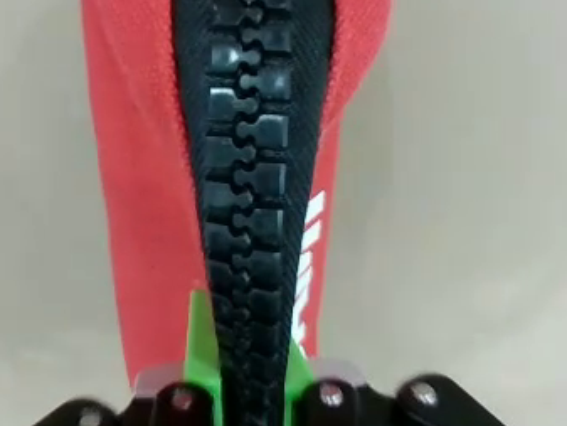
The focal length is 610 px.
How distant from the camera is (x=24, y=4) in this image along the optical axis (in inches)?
8.19

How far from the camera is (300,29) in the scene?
0.293 feet

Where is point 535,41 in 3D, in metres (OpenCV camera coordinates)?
(0.106, -0.069, 0.232)

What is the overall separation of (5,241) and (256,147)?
0.22m

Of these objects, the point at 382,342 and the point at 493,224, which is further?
the point at 382,342

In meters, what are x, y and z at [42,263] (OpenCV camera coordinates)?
(-0.115, 0.026, 0.277)

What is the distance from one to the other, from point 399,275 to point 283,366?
193 millimetres

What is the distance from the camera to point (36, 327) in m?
0.30

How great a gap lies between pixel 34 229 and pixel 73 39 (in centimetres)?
9.6

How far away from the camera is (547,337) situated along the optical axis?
33.2 cm

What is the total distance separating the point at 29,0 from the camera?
0.21 metres

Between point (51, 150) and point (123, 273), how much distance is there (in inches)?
4.19

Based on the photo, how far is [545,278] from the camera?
0.31 meters

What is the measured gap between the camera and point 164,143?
0.328ft

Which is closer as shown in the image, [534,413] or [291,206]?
[291,206]

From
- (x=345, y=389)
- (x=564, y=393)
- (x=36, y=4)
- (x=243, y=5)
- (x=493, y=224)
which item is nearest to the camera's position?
(x=243, y=5)

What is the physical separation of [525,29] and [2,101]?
218 millimetres

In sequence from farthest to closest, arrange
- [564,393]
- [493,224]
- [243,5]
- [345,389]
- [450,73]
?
[564,393], [493,224], [450,73], [345,389], [243,5]

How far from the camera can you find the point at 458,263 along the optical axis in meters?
0.29

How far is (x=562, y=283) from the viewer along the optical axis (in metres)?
0.31

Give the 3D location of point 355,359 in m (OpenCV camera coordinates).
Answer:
(0.040, 0.080, 0.326)

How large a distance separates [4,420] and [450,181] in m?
0.30

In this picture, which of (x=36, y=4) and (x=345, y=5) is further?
(x=36, y=4)
